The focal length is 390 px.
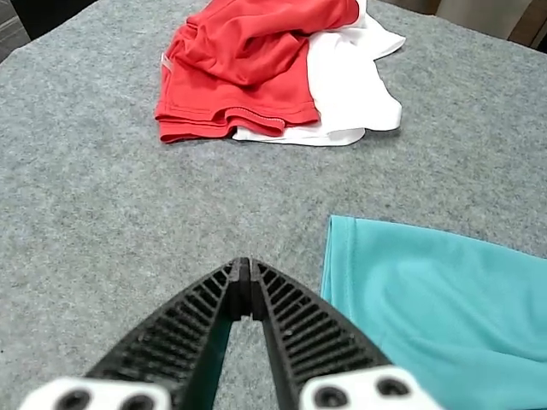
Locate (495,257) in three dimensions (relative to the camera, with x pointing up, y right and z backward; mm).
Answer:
(-40, 167, -282)

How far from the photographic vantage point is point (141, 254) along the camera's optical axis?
32.1 centimetres

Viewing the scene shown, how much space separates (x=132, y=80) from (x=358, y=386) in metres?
0.437

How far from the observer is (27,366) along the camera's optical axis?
283 millimetres

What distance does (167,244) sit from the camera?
32.4 centimetres

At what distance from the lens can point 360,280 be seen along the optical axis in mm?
288

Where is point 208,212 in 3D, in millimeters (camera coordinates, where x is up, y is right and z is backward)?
(-9, -49, -337)

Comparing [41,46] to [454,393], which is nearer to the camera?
[454,393]

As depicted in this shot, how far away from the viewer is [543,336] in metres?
0.252

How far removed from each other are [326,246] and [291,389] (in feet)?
0.759

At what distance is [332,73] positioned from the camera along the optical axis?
0.420m

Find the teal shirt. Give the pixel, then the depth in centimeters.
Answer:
[444, 307], 27.1 centimeters

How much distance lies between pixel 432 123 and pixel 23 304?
400 mm

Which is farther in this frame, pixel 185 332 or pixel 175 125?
pixel 175 125

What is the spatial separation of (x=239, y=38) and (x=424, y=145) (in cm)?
21.9

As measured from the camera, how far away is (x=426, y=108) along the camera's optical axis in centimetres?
39.8

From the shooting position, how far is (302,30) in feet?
1.450

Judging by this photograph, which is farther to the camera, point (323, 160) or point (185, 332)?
point (323, 160)

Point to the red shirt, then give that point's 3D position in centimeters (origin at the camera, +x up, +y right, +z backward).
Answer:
[248,60], at (15.3, -1.8, -41.7)
